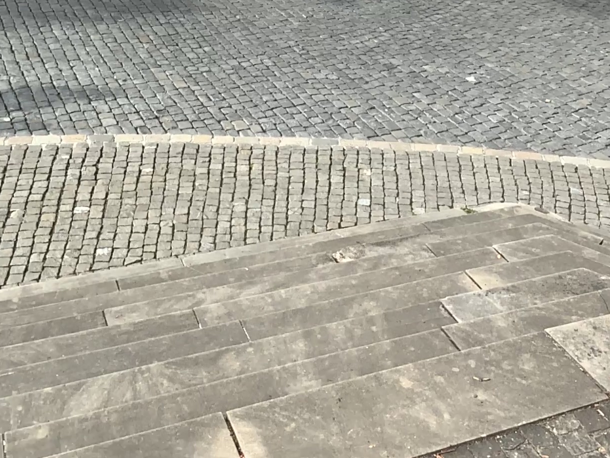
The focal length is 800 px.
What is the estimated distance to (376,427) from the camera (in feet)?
7.87

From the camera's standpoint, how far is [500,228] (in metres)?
4.71

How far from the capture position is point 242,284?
414 cm

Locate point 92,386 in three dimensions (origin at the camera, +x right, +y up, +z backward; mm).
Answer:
(-737, -542, -2814)

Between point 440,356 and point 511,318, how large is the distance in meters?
0.38

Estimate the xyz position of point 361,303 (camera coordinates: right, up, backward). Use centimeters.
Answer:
(25, -32, -349)

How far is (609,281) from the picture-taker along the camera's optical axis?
344 centimetres

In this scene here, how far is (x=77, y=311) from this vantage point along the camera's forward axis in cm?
392

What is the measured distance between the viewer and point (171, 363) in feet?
9.85

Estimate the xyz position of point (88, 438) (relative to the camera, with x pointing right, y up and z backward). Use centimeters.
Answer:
(-64, -62, -240)

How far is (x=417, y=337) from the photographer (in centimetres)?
296

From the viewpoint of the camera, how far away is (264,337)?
127 inches

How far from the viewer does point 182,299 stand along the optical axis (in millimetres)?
3940
